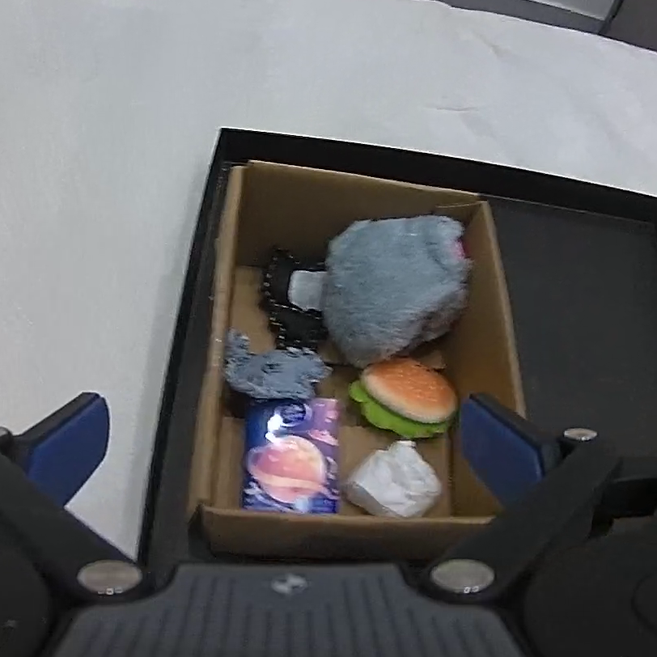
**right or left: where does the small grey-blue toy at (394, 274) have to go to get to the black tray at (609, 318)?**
Right

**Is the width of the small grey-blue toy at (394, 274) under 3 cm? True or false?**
False

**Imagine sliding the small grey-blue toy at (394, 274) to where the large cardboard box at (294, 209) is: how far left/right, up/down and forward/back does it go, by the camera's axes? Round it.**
Left by 5 cm, up by 4 cm, forward by 4 cm

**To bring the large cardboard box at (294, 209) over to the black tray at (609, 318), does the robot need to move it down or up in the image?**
Down

